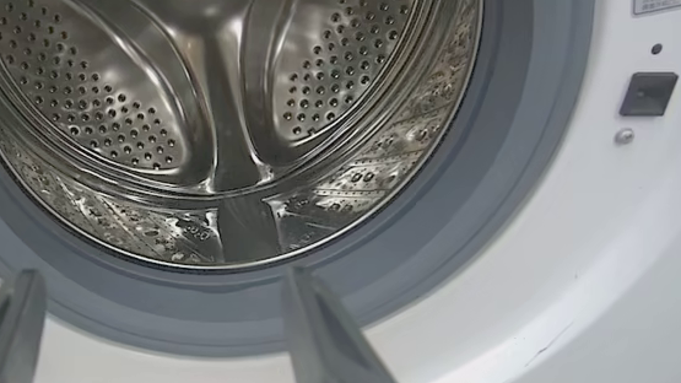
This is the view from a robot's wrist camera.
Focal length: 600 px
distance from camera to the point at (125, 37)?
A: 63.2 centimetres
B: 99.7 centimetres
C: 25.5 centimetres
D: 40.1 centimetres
A

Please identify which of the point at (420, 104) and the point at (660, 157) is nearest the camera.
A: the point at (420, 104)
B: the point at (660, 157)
B

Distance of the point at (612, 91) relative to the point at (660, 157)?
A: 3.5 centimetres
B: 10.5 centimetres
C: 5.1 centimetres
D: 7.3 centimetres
C

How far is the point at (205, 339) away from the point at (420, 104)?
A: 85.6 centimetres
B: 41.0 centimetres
B

